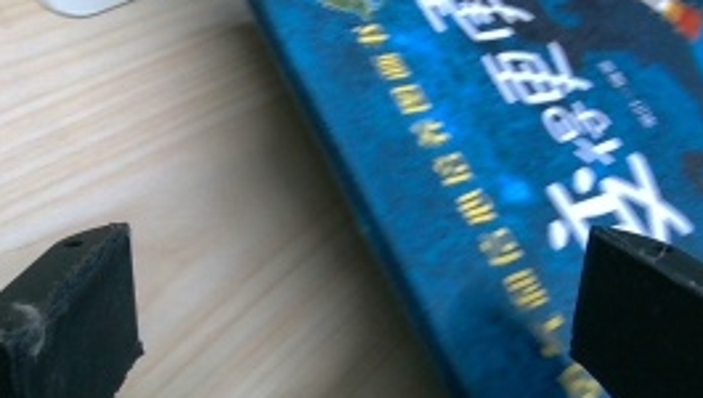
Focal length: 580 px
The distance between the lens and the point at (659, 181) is 6 inches.
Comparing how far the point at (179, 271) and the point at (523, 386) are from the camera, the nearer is the point at (523, 386).
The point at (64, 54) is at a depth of 6 inches.
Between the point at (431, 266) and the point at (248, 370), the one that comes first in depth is the point at (431, 266).
